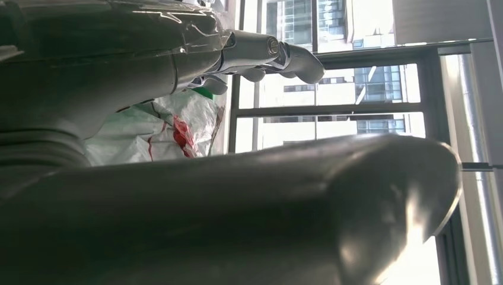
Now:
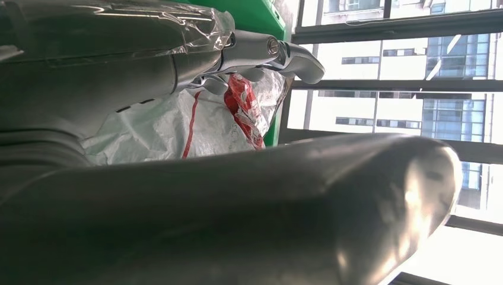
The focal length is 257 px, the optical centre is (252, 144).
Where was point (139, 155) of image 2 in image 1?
hidden
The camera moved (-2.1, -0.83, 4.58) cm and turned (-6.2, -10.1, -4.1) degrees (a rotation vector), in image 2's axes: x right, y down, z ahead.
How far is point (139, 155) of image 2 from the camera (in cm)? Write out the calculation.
In image 1: hidden, so can't triangulate
Estimated depth ≈ 16.0 cm
